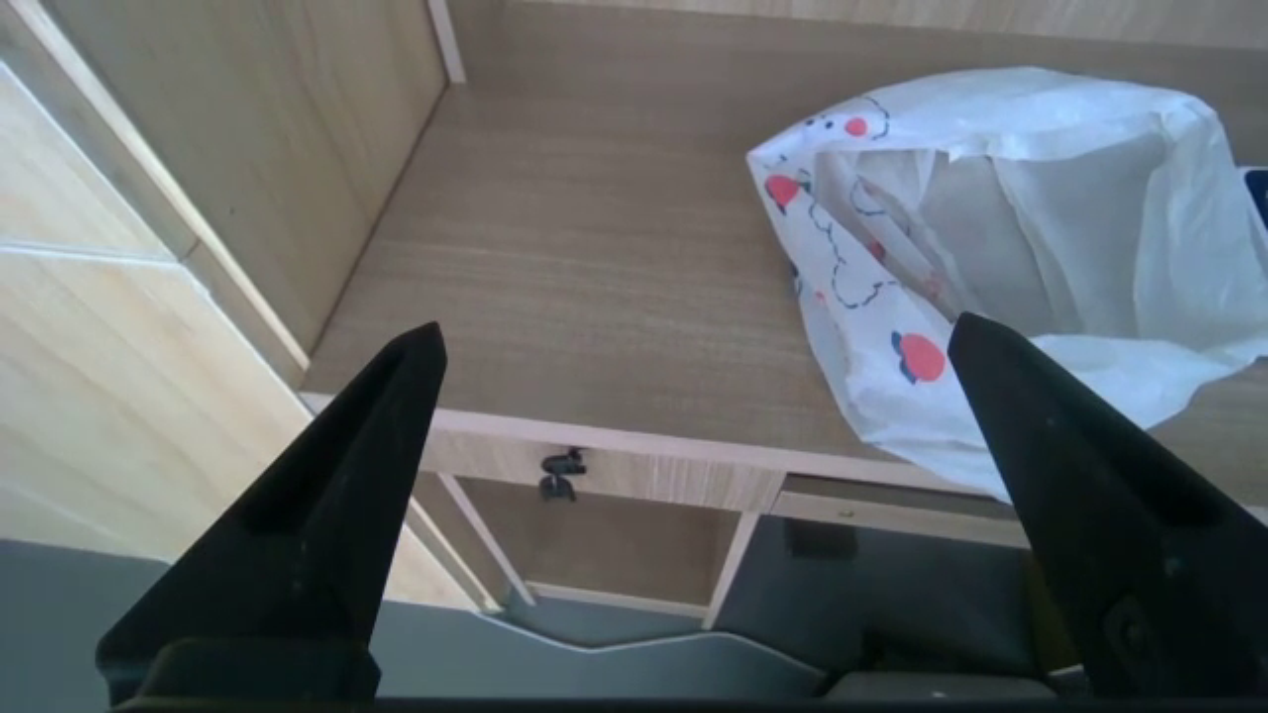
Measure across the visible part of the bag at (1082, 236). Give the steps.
Physical size ≈ 28.2 cm
Opposite edges: (811, 346), (1237, 174)
Apparent size = √((1237 - 811)² + (346 - 174)²) = 459 px
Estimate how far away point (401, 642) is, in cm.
100.3
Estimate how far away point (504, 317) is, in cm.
44.0
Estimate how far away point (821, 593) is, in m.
1.037
